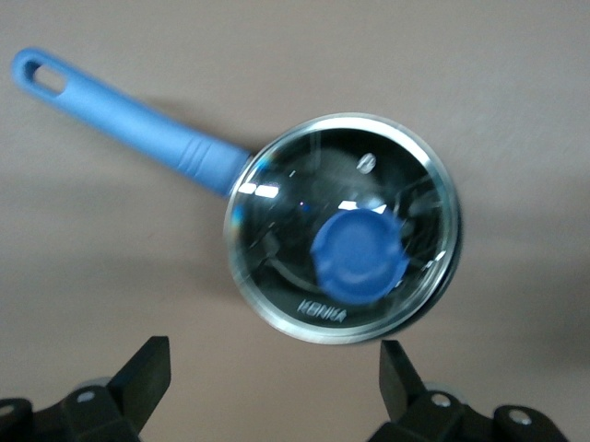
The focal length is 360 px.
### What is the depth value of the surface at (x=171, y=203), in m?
approximately 0.345m

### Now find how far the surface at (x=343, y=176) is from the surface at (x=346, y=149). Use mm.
approximately 19mm

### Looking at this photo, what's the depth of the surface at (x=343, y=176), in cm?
approximately 25.3cm

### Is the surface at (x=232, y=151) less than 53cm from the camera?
yes

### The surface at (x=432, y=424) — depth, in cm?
approximately 9.4cm

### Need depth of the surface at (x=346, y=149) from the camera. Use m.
approximately 0.252m

